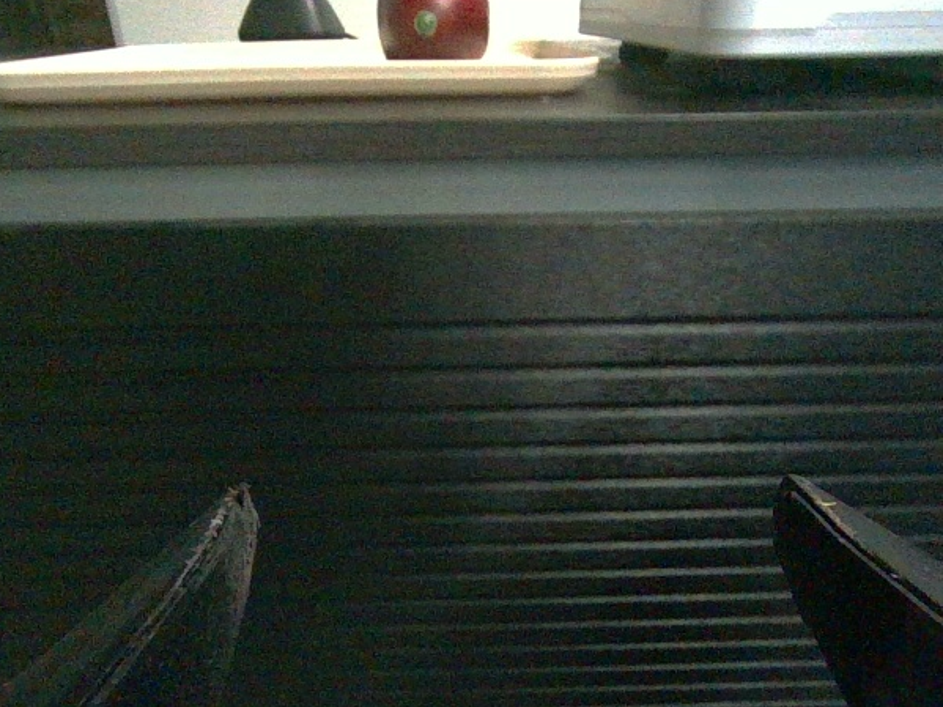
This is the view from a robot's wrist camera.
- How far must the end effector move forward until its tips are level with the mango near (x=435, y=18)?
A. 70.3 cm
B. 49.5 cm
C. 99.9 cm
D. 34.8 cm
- D
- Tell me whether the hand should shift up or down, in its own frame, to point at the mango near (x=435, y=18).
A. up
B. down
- A
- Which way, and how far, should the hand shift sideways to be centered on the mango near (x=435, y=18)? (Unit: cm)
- 1.6 cm to the left
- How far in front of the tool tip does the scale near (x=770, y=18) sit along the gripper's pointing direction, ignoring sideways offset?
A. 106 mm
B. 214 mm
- B
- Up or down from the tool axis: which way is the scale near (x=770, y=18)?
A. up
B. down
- A
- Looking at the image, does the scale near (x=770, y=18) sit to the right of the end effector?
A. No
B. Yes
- B
